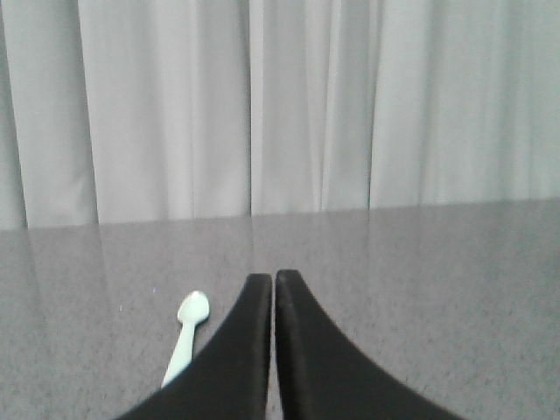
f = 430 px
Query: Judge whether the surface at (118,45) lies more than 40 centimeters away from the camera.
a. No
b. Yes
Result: b. Yes
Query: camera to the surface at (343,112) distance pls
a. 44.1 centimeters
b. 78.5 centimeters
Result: b. 78.5 centimeters
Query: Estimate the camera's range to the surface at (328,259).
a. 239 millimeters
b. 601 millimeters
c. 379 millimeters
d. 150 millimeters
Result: b. 601 millimeters
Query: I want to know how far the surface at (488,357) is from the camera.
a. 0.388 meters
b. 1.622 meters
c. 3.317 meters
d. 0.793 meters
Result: a. 0.388 meters
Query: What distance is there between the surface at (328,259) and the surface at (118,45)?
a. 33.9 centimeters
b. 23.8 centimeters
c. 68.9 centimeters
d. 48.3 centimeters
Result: d. 48.3 centimeters
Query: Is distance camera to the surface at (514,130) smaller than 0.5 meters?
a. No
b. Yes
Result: a. No
